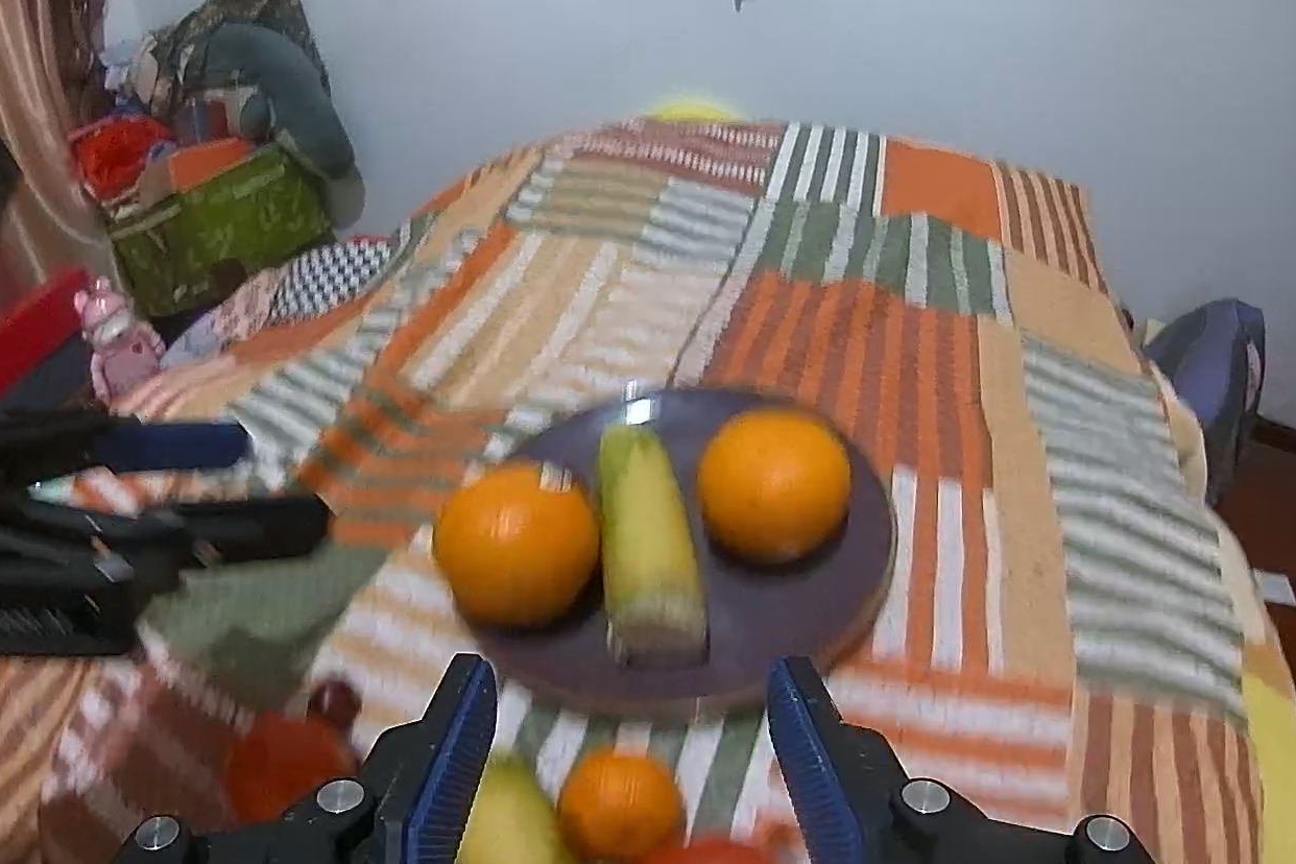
In camera directions, the orange near (516,543) must be moved to the plate near (816,604) by 11 centimeters to the right, 2 centimeters down and 1 centimeter forward.
Considering only the image's vertical axis, the way the green box near (255,213) lies from the orange near (516,543) is up.
versus the green box near (255,213), the plate near (816,604) in camera depth: closer
